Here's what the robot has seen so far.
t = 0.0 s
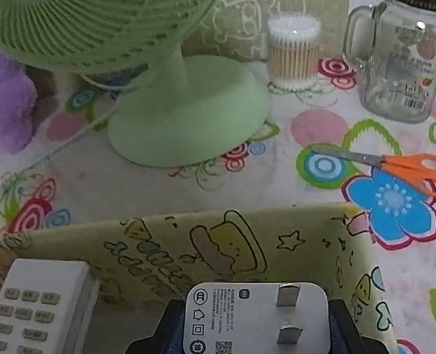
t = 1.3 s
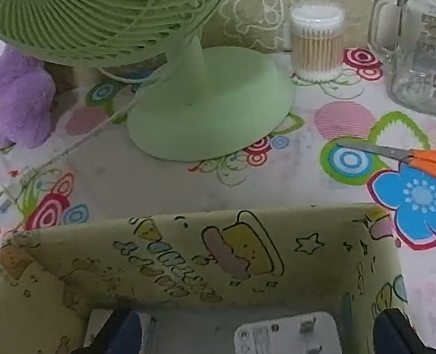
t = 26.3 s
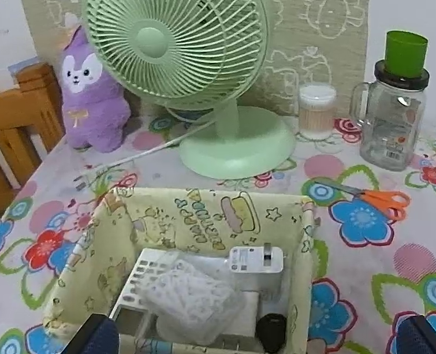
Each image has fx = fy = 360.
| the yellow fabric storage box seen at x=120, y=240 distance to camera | 356 mm |
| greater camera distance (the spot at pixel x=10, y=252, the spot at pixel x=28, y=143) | The spot at pixel x=28, y=143 |
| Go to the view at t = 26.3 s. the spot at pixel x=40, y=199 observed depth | 529 mm |
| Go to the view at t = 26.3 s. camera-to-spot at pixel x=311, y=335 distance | 301 mm |
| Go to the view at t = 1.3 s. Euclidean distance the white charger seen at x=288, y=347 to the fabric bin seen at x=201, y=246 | 61 mm |
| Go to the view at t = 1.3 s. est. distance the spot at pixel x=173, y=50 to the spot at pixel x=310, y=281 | 234 mm |
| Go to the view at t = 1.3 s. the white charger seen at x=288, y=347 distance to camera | 143 mm |
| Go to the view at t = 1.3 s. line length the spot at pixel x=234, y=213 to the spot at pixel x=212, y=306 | 84 mm |
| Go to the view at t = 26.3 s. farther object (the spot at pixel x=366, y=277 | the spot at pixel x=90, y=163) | The spot at pixel x=90, y=163 |
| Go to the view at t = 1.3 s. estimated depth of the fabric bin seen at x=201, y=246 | 164 mm |
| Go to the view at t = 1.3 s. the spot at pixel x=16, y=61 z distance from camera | 349 mm |
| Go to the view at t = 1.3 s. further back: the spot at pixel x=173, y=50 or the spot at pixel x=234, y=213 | The spot at pixel x=173, y=50 |
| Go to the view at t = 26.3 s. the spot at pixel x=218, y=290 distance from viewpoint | 297 mm |
